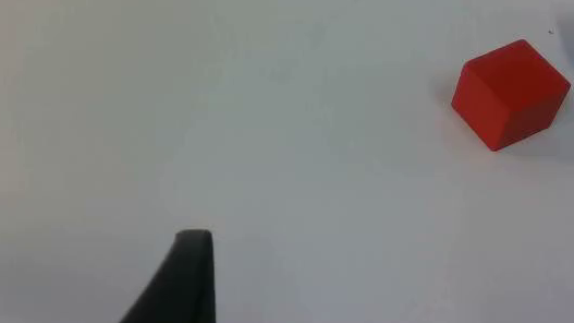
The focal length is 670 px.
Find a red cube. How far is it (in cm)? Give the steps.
Position in the image: (510, 94)
Endpoints: (470, 127), (546, 60)
Size in pixels = √((546 − 470)² + (127 − 60)²) = 101 px
Real size ≈ 6.6 cm
Distance from the camera = focal length × real size / size in pixels = 670 × 6.6 / 101 = 43.8 cm
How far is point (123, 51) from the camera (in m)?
0.55
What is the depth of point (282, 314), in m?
0.40
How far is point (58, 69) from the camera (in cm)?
54.1
